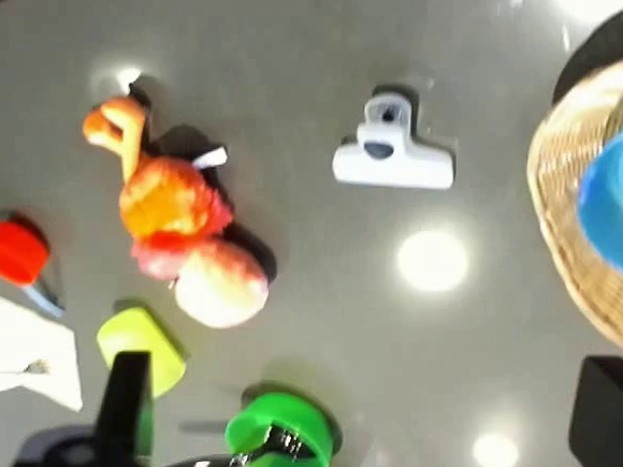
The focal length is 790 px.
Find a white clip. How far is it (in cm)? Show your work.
Position in the image: (386, 161)
Edges: (392, 186), (398, 94)
Apparent span = √((398 − 392)² + (186 − 94)²) = 92 px
Actual span ≈ 6.8 cm
Distance = focal length × actual span ÷ apparent span = 790 × 6.8 ÷ 92 = 58.4 cm
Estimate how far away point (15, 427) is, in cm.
121.2
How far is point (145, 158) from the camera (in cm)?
70.1
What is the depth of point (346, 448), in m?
0.843
